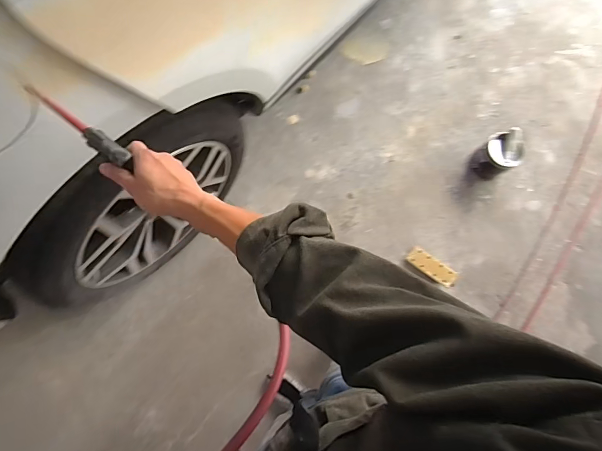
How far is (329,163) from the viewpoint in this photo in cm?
157.8

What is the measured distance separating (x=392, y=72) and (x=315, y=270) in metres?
1.506

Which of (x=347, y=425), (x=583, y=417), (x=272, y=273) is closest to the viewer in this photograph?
(x=583, y=417)

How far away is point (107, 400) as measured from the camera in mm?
1382

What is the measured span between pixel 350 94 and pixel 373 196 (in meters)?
0.451

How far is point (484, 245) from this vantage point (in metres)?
1.535

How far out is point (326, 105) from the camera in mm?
1631

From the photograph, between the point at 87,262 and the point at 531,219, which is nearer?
the point at 87,262

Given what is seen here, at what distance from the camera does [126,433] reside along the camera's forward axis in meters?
1.351

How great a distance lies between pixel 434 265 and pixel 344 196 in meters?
0.453

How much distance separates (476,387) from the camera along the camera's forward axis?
22.3 cm

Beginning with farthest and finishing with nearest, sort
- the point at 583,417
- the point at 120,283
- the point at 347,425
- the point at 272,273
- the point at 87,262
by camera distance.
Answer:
the point at 120,283, the point at 87,262, the point at 347,425, the point at 272,273, the point at 583,417

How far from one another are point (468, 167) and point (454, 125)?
0.719 ft

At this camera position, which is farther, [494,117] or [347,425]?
[494,117]

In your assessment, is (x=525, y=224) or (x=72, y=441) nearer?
(x=72, y=441)

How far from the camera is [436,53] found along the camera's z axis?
163.8 centimetres

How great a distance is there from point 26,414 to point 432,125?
1.902m

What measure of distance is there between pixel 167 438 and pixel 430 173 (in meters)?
1.434

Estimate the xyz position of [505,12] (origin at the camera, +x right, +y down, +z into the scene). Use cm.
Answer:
(95.0, -98.6, 171.1)

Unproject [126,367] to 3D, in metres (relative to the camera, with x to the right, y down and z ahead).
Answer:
(-0.622, 0.510, 1.402)

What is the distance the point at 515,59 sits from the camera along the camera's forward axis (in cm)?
174.3

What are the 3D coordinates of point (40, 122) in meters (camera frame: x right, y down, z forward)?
(-0.391, -0.155, 0.595)

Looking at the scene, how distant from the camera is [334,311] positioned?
0.325 metres
